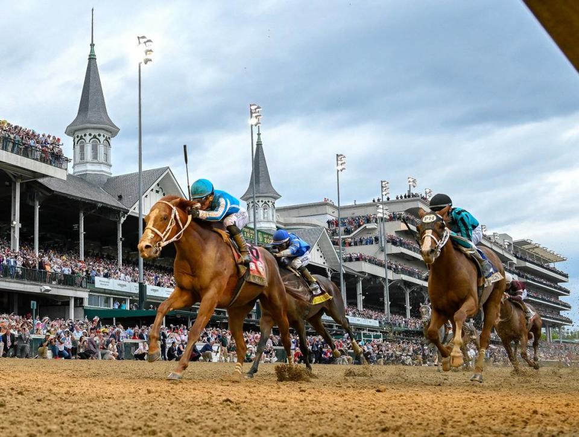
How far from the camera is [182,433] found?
538 centimetres

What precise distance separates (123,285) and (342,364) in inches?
548

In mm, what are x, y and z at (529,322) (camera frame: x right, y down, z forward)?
(6700, 2907, 20047)

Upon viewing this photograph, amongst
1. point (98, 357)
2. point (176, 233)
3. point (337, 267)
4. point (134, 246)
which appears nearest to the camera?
point (176, 233)

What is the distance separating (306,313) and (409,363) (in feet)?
76.3

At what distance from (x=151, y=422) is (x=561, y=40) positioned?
4.12 meters

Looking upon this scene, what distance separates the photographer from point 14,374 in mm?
10211

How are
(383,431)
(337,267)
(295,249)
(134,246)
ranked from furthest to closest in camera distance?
(337,267), (134,246), (295,249), (383,431)

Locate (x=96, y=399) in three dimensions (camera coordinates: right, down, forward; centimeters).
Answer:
(-187, 174, 693)

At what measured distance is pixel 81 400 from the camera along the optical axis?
22.3 ft

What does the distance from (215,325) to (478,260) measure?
1261 inches

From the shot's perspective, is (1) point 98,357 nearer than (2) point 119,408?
No

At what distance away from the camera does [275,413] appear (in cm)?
647

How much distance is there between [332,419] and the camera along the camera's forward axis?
6188mm

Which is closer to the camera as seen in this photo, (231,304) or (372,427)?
(372,427)

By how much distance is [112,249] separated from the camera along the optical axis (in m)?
50.5

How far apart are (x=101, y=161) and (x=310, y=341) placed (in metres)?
26.7

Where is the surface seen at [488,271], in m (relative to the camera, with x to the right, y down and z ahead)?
(3.42, 0.92, 12.36)

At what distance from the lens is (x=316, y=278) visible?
55.4 feet

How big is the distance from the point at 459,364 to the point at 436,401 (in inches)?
104

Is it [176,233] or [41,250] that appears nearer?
[176,233]

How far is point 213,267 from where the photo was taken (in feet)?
34.7

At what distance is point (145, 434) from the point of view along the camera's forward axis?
5293 mm
